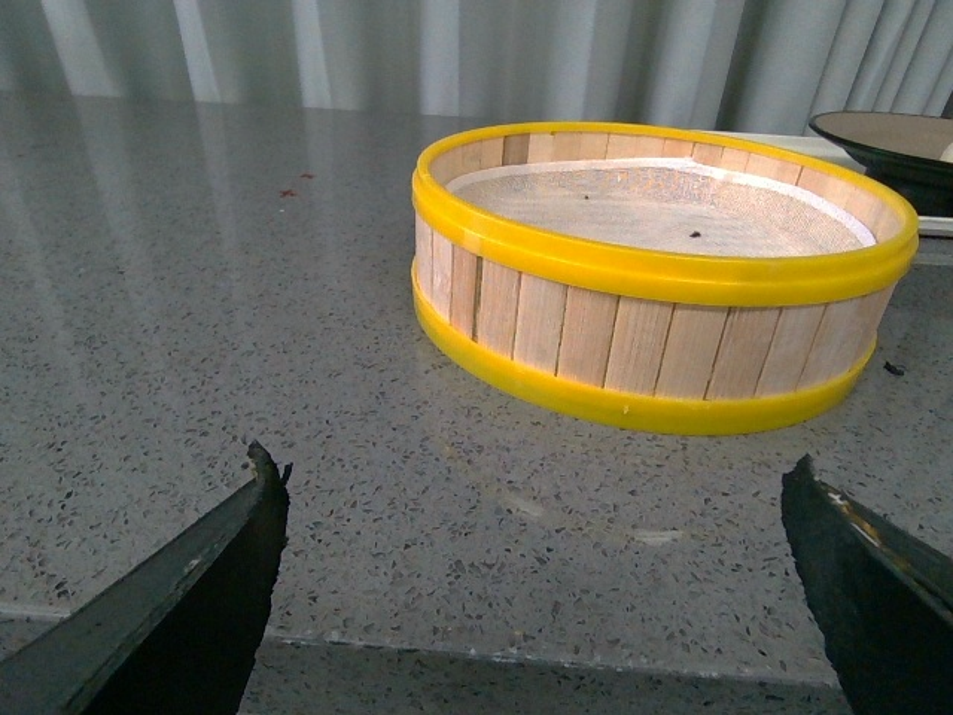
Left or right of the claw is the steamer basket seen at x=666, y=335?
For the steamer basket seen at x=666, y=335, it's right.
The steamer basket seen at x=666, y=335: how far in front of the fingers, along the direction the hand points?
10.0 cm in the pointing direction.
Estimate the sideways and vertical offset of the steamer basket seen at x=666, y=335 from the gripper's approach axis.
It's 5.5 cm right and 2.1 cm down.
